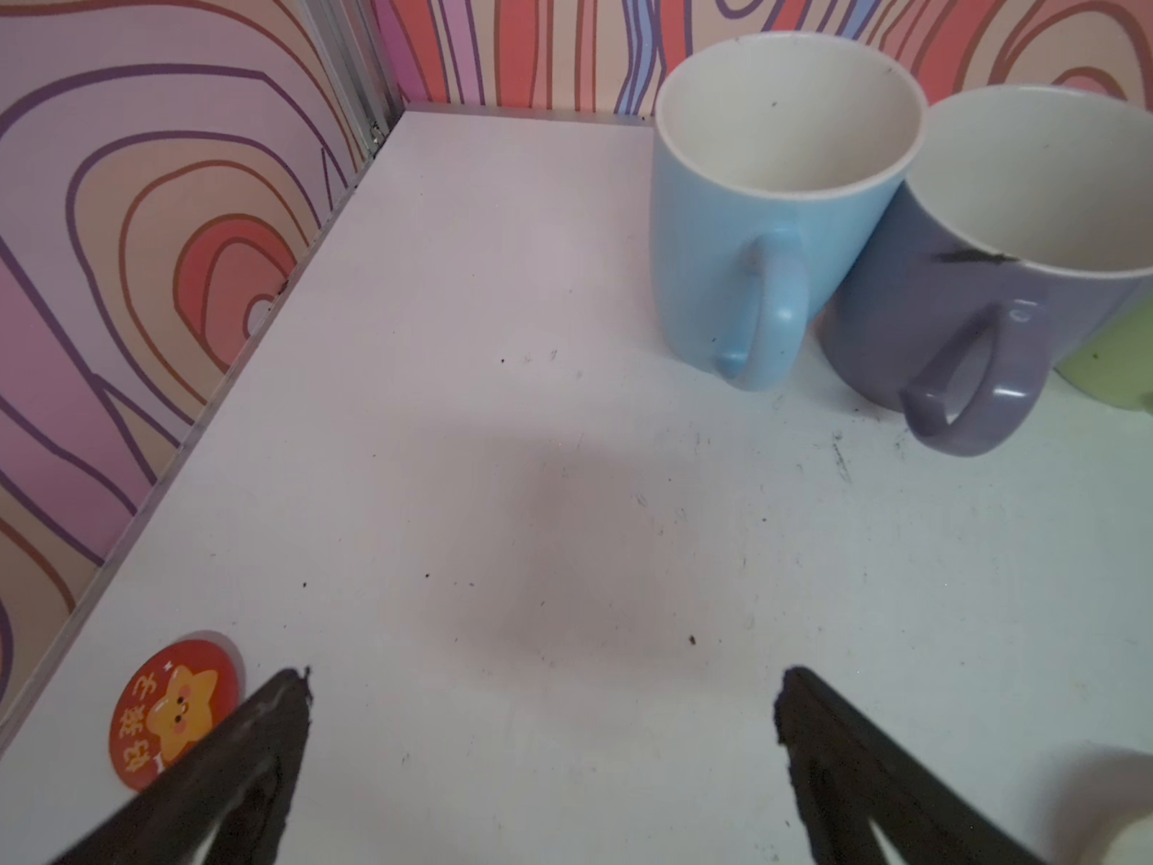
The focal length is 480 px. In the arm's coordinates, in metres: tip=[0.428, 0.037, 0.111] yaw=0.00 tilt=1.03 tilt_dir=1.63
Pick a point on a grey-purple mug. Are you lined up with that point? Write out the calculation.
Grey-purple mug: at (1059, 196)
Where the gripper would land if lowered vertically: (564, 724)
Offset right in the picture ≈ 0.191 m
Offset up in the picture ≈ 0.153 m
Picture right, in the arm's axes = (cos(yaw), sin(yaw)) = (cos(0.00), sin(0.00)) = (1.000, 0.000)
Picture up, in the arm's axes = (-sin(yaw), cos(yaw)) = (0.000, 1.000)
Move = offset right * picture right + offset up * picture up = 0.191 * (1.000, 0.000) + 0.153 * (0.000, 1.000) = (0.191, 0.153) m
New position = tip + move = (0.428, 0.037) + (0.191, 0.153) = (0.619, 0.190) m
Length of the move = sqrt(0.191^2 + 0.153^2) = 0.245 m
Lined up (within 0.02 m)? 0.245 >= 0.02, so no
